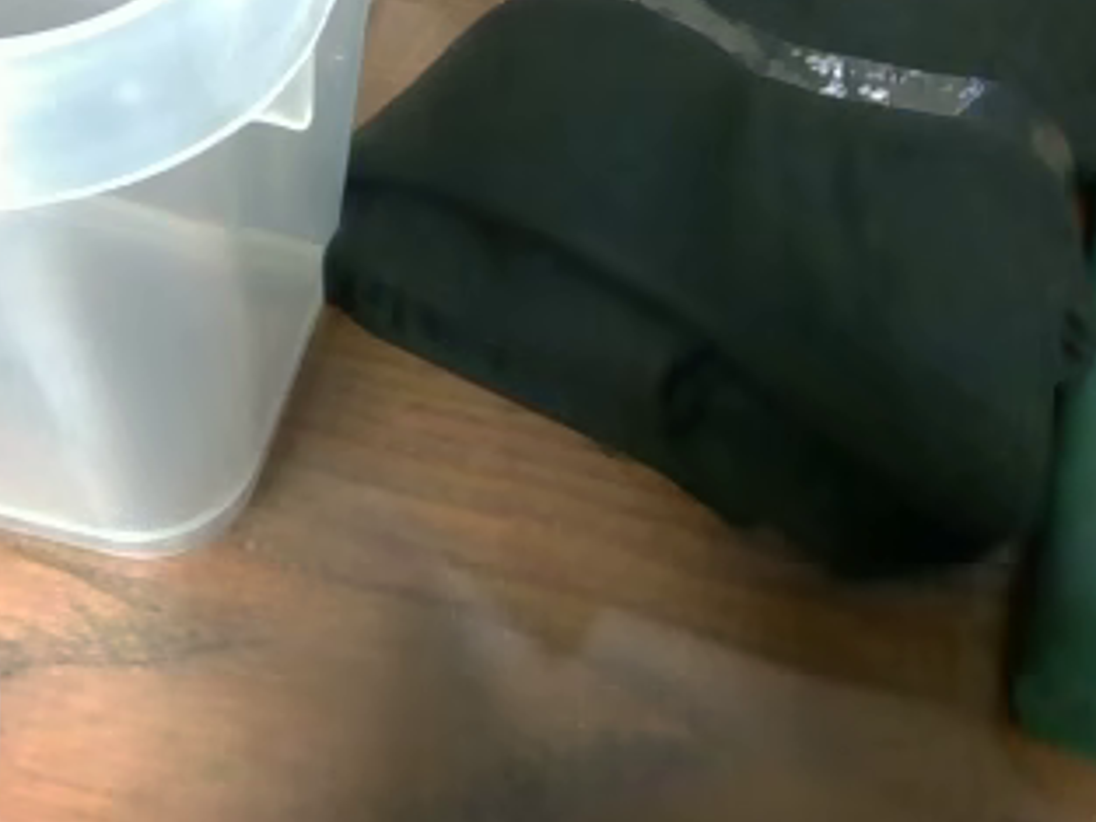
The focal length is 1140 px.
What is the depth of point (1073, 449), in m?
0.195
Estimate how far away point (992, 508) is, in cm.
18.6
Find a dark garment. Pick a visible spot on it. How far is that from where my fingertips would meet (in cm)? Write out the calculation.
Where the fingertips would meet: at (547, 709), depth ≈ 9.5 cm
Dark garment: at (744, 264), depth ≈ 19.9 cm
Ahead = object depth - fingertip depth = 19.9 - 9.5 = 10.4 cm
Right of the fingertips ≈ 3.4 cm
Down from the fingertips ≈ -4.0 cm
Straight-line distance = √(ahead² + right² + down²) = √(10.4² + 3.4² + (-4.0)²) = 11.6 cm
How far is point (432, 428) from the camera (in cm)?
22.1
